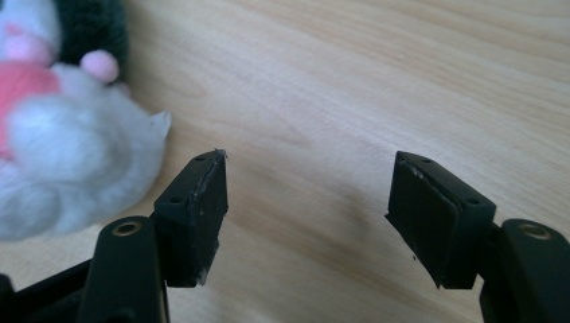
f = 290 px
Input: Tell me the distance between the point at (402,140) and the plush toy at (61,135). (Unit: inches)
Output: about 4.6 inches
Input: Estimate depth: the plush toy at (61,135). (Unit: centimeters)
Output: about 6.7 centimeters
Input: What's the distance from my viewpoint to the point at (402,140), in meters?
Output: about 0.125 meters
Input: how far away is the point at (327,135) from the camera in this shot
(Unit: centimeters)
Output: about 12.5 centimeters
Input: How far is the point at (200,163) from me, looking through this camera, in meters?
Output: about 0.085 meters
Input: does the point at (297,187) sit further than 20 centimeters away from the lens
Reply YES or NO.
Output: NO
